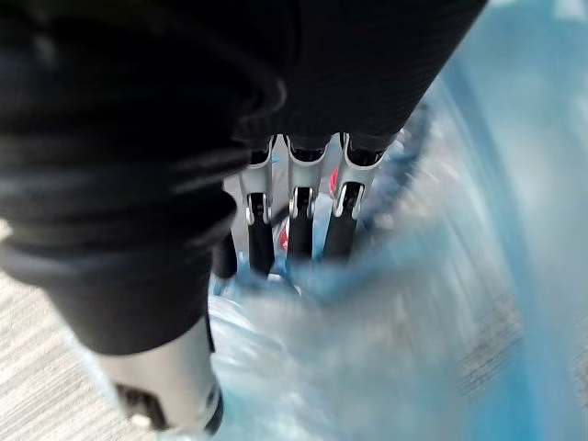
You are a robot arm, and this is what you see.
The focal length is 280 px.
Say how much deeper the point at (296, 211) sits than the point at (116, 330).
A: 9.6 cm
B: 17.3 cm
A

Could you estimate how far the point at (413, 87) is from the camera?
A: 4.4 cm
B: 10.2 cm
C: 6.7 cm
C

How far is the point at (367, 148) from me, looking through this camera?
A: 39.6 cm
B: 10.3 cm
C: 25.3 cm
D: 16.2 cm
B

